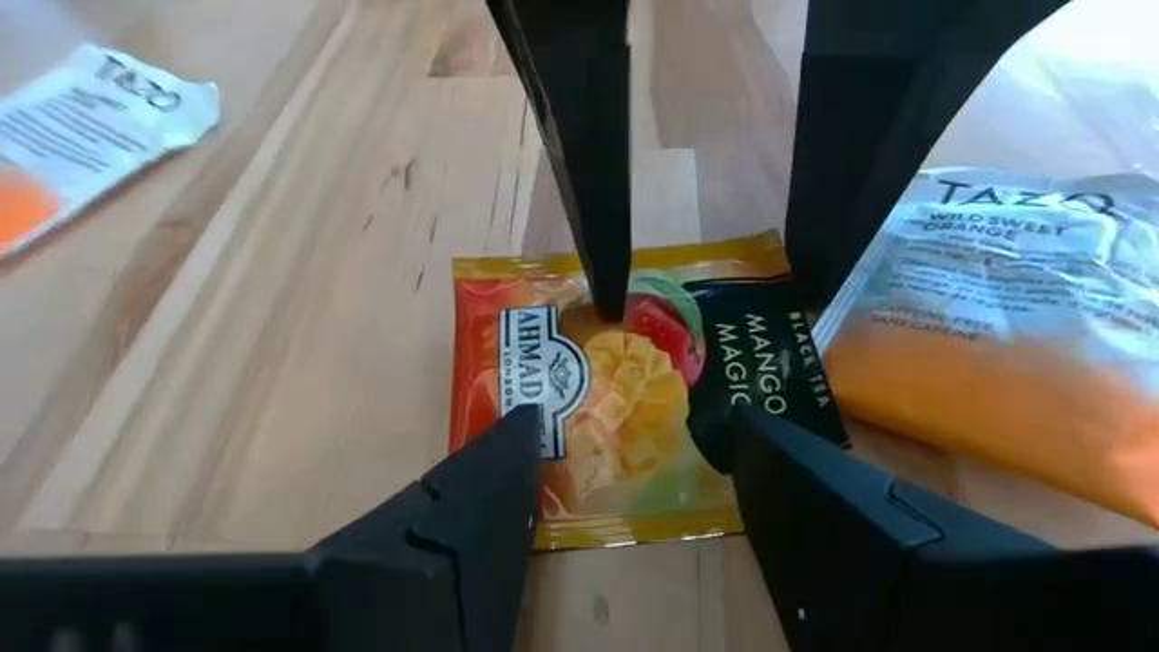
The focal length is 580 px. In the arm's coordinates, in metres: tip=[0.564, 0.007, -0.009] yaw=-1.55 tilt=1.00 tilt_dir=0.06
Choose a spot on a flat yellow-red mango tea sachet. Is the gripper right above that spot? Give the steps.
Flat yellow-red mango tea sachet: at (623, 392)
Where the gripper would land: (645, 426)
Error right in the picture ≈ -0.004 m
Error up in the picture ≈ 0.001 m
Picture right, in the arm's axes = (cos(yaw), sin(yaw)) = (cos(-1.55), sin(-1.55)) = (0.021, -1.000)
Picture up, in the arm's axes = (-sin(yaw), cos(yaw)) = (1.000, 0.021)
Move = error right · picture right + error up · picture up = -0.004 · (0.021, -1.000) + 0.001 · (1.000, 0.021) = (0.001, 0.004) m
Goal = tip + move = (0.564, 0.007) + (0.001, 0.004) = (0.565, 0.011) m
Length of the move = √(0.001² + 0.004²) = 0.004 m
Lined up (within 0.02 m)? 0.004 < 0.02, so yes
